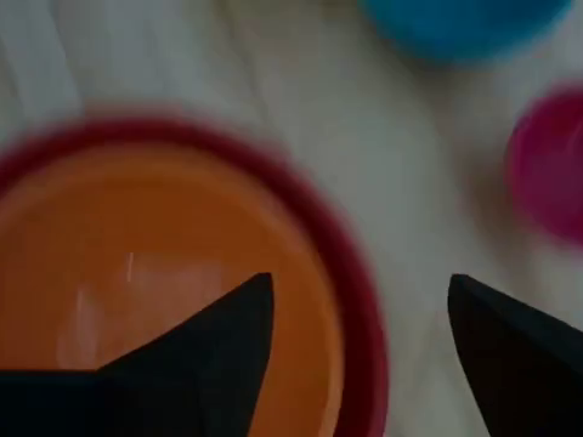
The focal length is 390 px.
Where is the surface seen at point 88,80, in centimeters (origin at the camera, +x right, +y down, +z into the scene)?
(-15.8, -10.8, 31.7)

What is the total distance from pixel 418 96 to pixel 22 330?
0.979ft

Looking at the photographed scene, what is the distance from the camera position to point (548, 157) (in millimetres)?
255

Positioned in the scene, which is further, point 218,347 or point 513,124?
point 513,124

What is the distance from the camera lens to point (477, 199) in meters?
0.279

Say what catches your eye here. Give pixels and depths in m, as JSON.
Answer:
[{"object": "orange bowl", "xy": [137, 291], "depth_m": 0.254}]

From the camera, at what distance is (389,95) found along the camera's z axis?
0.293m

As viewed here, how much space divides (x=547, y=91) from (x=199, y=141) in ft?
0.839

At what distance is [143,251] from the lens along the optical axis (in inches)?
9.87

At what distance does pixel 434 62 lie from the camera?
29.2 centimetres

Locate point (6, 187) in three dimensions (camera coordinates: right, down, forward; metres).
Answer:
(-0.150, -0.016, 0.217)

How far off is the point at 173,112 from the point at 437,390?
0.282m

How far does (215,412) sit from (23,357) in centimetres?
22.1

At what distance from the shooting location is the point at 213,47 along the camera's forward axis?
310 mm

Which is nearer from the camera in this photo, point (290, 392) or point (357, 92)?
point (290, 392)

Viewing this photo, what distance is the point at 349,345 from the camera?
197 mm

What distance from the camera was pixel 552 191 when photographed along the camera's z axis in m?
0.257

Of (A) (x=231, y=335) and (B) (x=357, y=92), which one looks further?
(B) (x=357, y=92)
